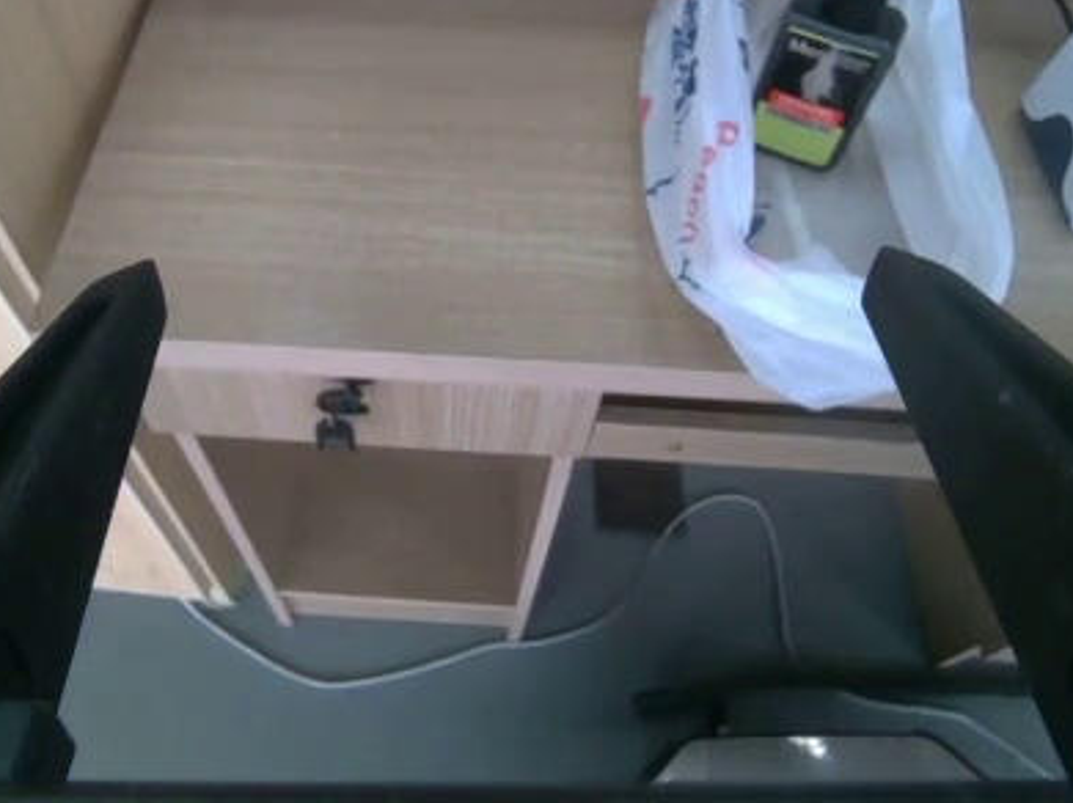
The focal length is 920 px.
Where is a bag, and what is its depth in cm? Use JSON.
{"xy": [771, 229], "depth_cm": 53.4}
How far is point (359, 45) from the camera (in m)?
0.619
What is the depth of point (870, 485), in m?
1.200
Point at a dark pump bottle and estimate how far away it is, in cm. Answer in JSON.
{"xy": [832, 48], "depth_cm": 49.1}
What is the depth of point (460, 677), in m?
1.070
